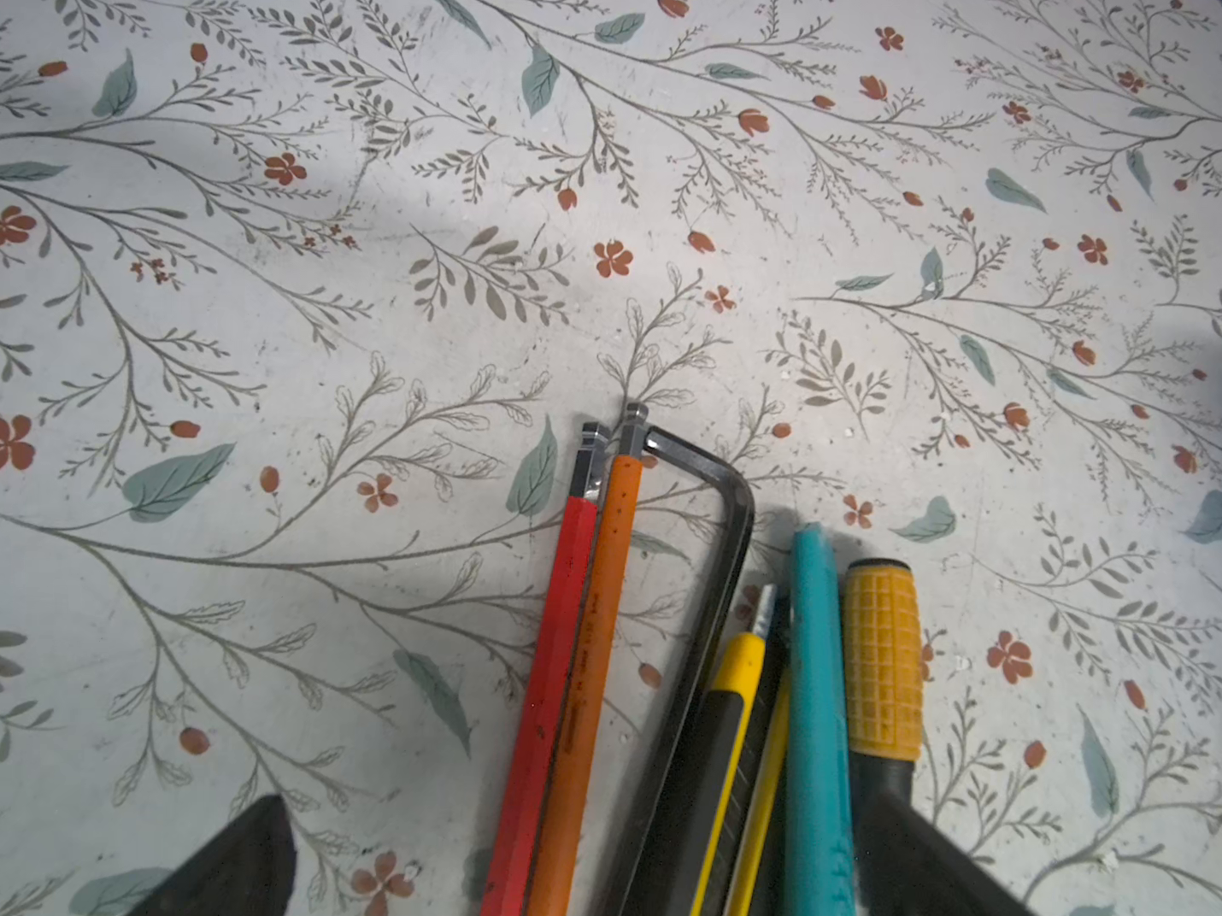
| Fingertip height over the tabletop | 7.8 centimetres |
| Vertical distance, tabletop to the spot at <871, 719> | 1.5 centimetres |
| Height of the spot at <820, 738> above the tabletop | 2.1 centimetres |
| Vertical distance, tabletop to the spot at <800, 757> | 2.0 centimetres |
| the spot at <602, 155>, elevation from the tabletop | 0.0 centimetres |
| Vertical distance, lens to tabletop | 18.3 centimetres |
